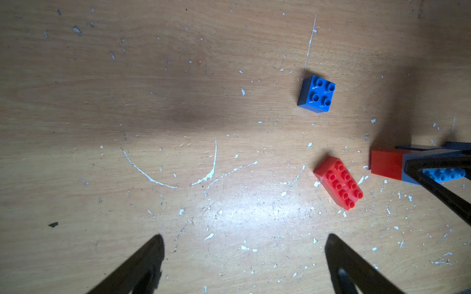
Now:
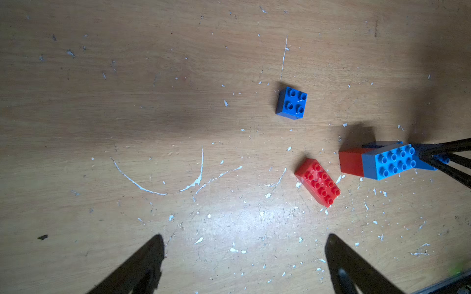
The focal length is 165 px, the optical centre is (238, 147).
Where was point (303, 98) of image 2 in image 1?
[331, 88]
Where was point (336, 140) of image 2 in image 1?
[362, 138]
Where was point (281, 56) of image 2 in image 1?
[307, 39]
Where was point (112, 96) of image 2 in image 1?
[121, 80]
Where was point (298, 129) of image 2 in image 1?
[321, 124]
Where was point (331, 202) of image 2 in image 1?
[352, 205]
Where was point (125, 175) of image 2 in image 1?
[134, 166]
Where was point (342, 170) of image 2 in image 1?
[367, 171]
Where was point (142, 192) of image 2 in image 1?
[152, 184]
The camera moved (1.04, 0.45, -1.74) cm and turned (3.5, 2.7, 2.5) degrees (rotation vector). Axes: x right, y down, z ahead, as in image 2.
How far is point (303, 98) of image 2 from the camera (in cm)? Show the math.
Match in image 1: (331, 88)
Lens distortion: small
Without the rotation = (331, 88) rotated by (-3.5, -2.7, -2.5) degrees = (317, 97)
Parallax in x = 317 - 303 = 14 px
Pixels from centre = 317 - 238 = 79 px
Depth = (focal length * move right - pixels from centre * move ahead) / parallax = (165 * 1.04 - 79 * (-1.74)) / 14 = (171.6 - (-137.46)) / 14 = 309.06 / 14 = 22.1 cm
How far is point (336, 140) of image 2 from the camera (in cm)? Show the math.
Match in image 1: (362, 138)
Lens distortion: small
Without the rotation = (362, 138) rotated by (-3.5, -2.7, -2.5) degrees = (350, 143)
Parallax in x = 350 - 336 = 14 px
Pixels from centre = 350 - 238 = 112 px
Depth = (focal length * move right - pixels from centre * move ahead) / parallax = (165 * 1.04 - 112 * (-1.74)) / 14 = (171.6 - (-194.88)) / 14 = 366.48 / 14 = 26.2 cm
